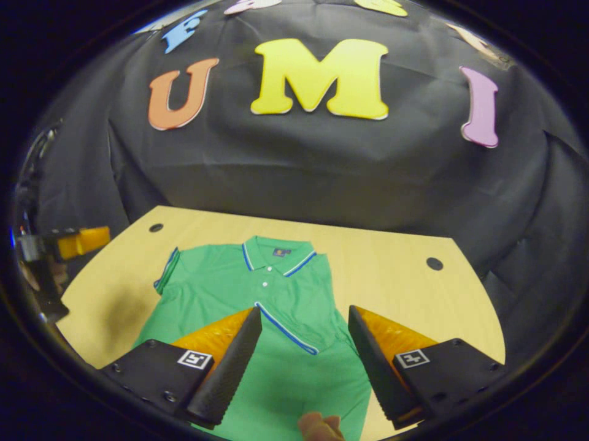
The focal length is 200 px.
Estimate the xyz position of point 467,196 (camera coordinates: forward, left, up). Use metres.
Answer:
(0.432, -0.536, 0.092)

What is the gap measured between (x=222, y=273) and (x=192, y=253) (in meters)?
0.120

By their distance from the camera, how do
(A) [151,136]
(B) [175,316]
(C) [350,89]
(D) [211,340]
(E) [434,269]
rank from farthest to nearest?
(A) [151,136] → (E) [434,269] → (C) [350,89] → (B) [175,316] → (D) [211,340]

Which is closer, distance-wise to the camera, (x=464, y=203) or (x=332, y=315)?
(x=332, y=315)

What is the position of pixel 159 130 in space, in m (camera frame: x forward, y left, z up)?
(0.503, 0.479, 0.362)

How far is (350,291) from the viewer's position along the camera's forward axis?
372mm

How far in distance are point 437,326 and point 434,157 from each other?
47.1 cm

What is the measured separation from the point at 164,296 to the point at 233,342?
1.136ft

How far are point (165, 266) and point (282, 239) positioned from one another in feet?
1.057

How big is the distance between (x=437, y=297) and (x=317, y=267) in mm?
300

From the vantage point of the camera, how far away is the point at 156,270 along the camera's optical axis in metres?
0.384

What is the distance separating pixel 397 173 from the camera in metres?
0.466

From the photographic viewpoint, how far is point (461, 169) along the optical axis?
0.398m

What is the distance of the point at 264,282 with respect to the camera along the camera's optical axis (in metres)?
0.389

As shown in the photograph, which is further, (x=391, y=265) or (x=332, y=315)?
(x=391, y=265)

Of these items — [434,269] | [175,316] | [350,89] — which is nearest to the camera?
[175,316]

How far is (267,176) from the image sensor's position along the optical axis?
55.2 centimetres

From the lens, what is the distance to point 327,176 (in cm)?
52.0

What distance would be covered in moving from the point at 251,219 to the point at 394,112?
0.549m

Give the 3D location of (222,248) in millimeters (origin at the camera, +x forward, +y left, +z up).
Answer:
(482, 187, -81)

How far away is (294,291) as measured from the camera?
36.9 cm

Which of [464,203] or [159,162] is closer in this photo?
[464,203]

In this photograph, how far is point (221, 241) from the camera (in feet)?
1.684
